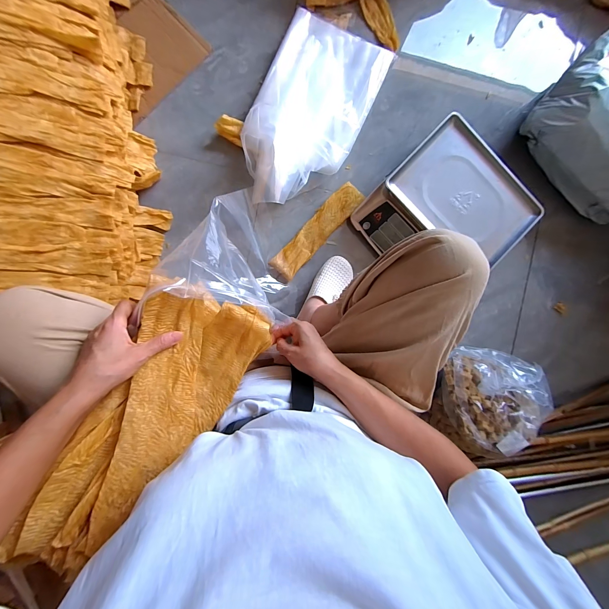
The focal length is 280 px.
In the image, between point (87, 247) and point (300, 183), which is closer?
point (87, 247)

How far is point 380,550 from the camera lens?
0.181 meters

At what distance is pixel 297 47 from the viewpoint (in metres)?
0.674

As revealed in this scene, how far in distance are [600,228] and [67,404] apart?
120.9 cm

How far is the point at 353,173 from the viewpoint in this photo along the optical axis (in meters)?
0.733

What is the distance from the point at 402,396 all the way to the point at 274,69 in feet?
2.585

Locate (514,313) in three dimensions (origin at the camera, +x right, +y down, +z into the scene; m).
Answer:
(0.583, 0.025, 0.770)

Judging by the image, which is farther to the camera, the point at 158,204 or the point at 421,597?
the point at 158,204

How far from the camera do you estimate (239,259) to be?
1.679ft

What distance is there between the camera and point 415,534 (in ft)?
0.653

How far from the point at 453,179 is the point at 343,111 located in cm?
32.2

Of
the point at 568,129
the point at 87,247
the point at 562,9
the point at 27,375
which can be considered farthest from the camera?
the point at 562,9

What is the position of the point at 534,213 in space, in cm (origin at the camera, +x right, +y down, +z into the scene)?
(54.7, -21.6, 65.9)

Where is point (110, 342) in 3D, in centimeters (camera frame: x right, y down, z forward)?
(-22.6, 4.4, 32.3)

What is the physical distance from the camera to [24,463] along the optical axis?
0.260 metres

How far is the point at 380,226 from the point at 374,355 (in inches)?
16.29

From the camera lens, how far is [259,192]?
2.232 feet

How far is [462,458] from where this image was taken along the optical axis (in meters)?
0.336

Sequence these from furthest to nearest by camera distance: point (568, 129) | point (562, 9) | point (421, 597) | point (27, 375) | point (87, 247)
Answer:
point (562, 9) > point (568, 129) > point (87, 247) > point (27, 375) > point (421, 597)

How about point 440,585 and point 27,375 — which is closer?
point 440,585

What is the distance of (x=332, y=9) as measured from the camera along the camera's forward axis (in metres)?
0.707

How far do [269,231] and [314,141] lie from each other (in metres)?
0.248

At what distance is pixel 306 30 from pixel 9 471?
97.0cm
